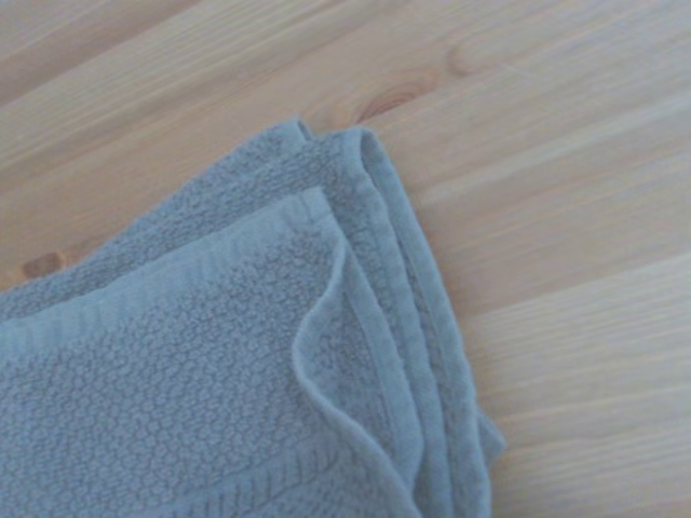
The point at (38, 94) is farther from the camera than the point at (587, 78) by 5 inches.
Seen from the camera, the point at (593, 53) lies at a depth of 9 inches.
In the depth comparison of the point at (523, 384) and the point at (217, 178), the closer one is the point at (523, 384).
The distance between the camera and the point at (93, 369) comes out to 9 inches.
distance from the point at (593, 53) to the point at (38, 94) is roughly 11 inches
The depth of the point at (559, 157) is 9 inches.
